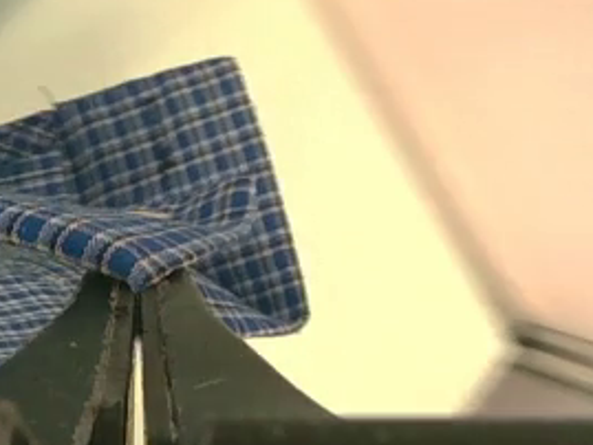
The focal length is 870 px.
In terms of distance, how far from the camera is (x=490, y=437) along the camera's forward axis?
3.6cm

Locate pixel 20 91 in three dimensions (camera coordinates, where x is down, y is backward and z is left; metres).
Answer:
(-0.061, -0.382, 0.127)

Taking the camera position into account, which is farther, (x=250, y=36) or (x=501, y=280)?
(x=501, y=280)

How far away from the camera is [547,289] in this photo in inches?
23.60

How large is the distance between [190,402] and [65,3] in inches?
13.62

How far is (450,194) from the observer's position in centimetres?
57.2

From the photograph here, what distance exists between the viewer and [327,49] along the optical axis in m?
0.491

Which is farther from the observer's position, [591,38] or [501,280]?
[501,280]

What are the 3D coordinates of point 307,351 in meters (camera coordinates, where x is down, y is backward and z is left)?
(0.073, -0.521, -0.005)

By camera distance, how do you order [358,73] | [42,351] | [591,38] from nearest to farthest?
[42,351], [591,38], [358,73]

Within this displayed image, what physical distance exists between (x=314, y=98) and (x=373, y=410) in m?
0.203

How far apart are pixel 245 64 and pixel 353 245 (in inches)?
5.30

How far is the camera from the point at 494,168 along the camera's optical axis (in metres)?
0.530

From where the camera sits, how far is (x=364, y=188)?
0.527 metres

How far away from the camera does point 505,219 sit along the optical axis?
565 millimetres

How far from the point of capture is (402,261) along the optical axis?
1.827 feet

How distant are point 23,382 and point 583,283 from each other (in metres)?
0.526
